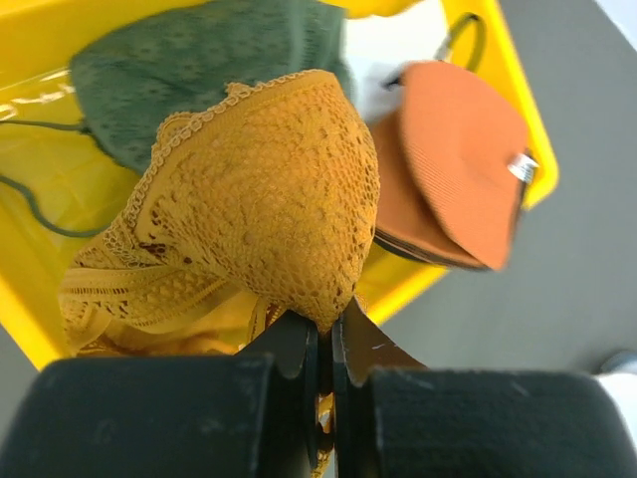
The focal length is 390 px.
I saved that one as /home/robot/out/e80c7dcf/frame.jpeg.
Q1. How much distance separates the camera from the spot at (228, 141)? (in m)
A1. Approx. 0.095 m

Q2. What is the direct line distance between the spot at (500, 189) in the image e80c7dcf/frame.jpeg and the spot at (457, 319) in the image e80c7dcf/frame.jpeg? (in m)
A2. Approx. 0.143 m

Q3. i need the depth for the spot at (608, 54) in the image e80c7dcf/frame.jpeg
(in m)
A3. Approx. 0.439 m

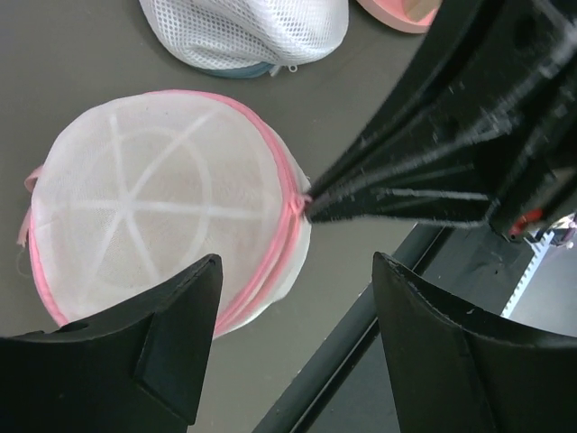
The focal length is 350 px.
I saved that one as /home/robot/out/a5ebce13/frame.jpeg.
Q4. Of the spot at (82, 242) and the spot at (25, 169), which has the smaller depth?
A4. The spot at (82, 242)

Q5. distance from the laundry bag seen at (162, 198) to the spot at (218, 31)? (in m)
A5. Approx. 0.186 m

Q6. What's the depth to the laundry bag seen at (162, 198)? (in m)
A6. Approx. 0.179 m

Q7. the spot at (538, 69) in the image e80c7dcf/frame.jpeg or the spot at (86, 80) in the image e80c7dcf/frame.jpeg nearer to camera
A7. The spot at (86, 80) in the image e80c7dcf/frame.jpeg

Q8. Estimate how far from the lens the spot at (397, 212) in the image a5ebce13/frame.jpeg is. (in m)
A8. Approx. 0.162 m

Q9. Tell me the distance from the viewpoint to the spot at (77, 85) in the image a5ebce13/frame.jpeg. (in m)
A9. Approx. 0.279 m

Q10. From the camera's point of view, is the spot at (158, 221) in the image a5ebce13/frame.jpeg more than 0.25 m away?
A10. No

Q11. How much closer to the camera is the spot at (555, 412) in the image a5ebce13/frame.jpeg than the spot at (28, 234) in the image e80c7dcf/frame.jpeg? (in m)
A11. 0.175 m

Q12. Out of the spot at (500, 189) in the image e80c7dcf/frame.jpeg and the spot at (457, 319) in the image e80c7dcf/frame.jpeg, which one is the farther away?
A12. The spot at (457, 319) in the image e80c7dcf/frame.jpeg

